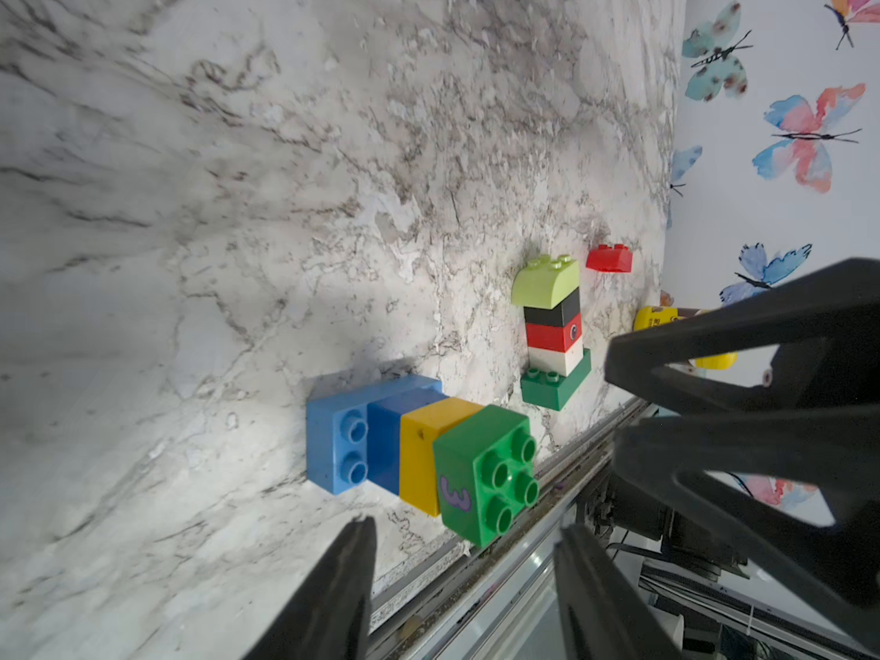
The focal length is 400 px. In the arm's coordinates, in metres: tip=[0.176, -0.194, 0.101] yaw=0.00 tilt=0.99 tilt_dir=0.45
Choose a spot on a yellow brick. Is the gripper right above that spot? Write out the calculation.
Yellow brick: at (435, 419)
Where the gripper would land: (263, 443)
Offset right in the image ≈ 0.036 m
Offset up in the image ≈ 0.010 m
Image right, in the arm's axes = (cos(yaw), sin(yaw)) = (cos(0.00), sin(0.00)) = (1.000, 0.000)
Image up, in the arm's axes = (-sin(yaw), cos(yaw)) = (0.000, 1.000)
Move = offset right × image right + offset up × image up = 0.036 × (1.000, 0.000) + 0.010 × (0.000, 1.000) = (0.036, 0.010) m
Target = tip + move = (0.176, -0.194) + (0.036, 0.010) = (0.212, -0.184) m
Distance to move = √(0.036² + 0.010²) = 0.037 m
Lined up (within 0.02 m)? 0.037 ≥ 0.02, so no
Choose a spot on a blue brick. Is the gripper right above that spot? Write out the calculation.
Blue brick: at (337, 414)
Where the gripper would land: (263, 443)
Offset right in the image ≈ 0.019 m
Offset up in the image ≈ 0.010 m
Image right, in the arm's axes = (cos(yaw), sin(yaw)) = (cos(0.00), sin(0.00)) = (1.000, 0.000)
Image up, in the arm's axes = (-sin(yaw), cos(yaw)) = (0.000, 1.000)
Move = offset right × image right + offset up × image up = 0.019 × (1.000, 0.000) + 0.010 × (0.000, 1.000) = (0.019, 0.010) m
Target = tip + move = (0.176, -0.194) + (0.019, 0.010) = (0.195, -0.184) m
Distance to move = √(0.019² + 0.010²) = 0.021 m
Lined up (within 0.02 m)? 0.021 ≥ 0.02, so no
